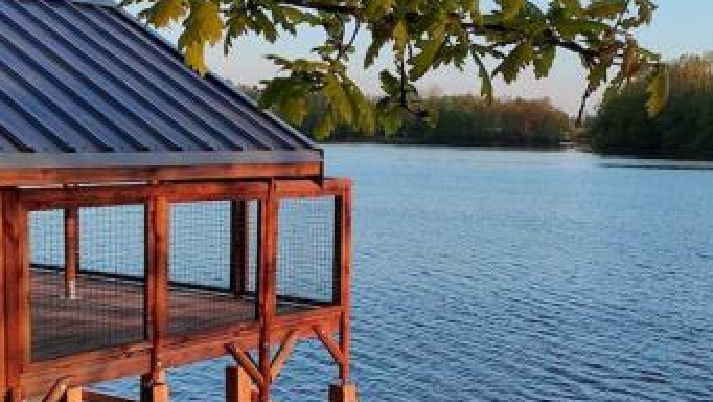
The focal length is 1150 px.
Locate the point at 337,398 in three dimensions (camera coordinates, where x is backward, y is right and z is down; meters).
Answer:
(-15.30, -0.25, 2.64)

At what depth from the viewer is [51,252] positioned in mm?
26876

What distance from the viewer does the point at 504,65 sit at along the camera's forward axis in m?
3.86

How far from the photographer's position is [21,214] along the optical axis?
405 inches

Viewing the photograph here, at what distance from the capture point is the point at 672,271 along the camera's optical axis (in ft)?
131

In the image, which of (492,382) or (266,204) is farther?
(492,382)

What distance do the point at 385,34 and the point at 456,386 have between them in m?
19.0

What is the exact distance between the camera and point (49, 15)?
524 inches

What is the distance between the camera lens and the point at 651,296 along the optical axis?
34.3 metres

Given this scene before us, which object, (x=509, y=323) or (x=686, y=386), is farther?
(x=509, y=323)

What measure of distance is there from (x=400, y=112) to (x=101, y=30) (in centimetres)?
985

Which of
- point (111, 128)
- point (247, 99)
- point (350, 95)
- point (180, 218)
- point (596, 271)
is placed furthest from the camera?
point (596, 271)

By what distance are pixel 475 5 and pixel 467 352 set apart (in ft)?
72.5

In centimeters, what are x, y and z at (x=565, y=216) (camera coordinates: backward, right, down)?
(-5972, 1091, 81)

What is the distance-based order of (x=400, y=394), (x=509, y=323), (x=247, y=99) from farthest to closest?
(x=509, y=323) > (x=400, y=394) > (x=247, y=99)

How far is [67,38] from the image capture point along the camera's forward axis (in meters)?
12.9

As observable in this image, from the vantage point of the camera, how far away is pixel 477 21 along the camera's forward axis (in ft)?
12.9

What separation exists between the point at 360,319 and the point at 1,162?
19.8 meters

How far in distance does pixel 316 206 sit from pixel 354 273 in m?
21.0

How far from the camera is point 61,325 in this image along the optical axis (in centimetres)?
1269

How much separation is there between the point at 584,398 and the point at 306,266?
8.63m

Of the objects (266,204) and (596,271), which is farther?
(596,271)

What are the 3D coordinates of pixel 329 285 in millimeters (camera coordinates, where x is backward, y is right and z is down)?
(-15043, -353, 1107)
